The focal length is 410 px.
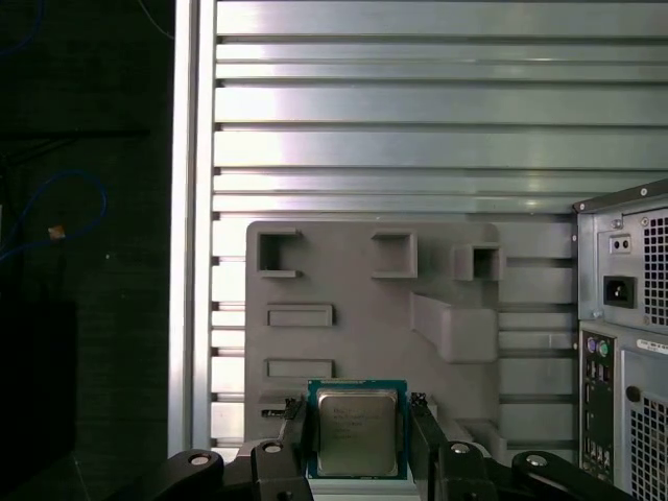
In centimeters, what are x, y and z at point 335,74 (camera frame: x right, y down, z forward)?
(0.1, -16.1, 36.6)

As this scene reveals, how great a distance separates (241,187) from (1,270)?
48.41 inches

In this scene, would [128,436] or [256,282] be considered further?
[128,436]

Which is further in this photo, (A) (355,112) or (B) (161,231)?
(B) (161,231)

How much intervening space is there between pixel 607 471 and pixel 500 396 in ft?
0.293

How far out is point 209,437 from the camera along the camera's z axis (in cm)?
36.0

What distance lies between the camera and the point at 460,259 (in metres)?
0.333

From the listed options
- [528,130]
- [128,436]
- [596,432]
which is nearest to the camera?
[596,432]

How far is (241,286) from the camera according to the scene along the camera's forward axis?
363mm

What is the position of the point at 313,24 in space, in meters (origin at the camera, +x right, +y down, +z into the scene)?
(-0.019, -0.207, 0.367)

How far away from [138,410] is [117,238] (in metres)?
0.507

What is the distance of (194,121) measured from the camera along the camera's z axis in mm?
373

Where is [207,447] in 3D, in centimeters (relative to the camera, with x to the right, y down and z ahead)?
(-11.1, 16.8, 35.9)

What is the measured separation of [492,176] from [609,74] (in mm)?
140

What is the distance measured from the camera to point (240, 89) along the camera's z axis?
0.367m

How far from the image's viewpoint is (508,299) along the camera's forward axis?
0.359 m

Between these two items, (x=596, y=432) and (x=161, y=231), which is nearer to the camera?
(x=596, y=432)

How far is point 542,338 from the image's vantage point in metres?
0.358

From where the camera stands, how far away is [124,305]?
3.947ft

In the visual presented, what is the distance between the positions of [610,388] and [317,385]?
26.6 centimetres

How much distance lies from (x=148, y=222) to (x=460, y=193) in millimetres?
1076

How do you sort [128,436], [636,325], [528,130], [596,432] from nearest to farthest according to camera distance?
[636,325]
[596,432]
[528,130]
[128,436]

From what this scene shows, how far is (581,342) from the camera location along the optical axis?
346mm
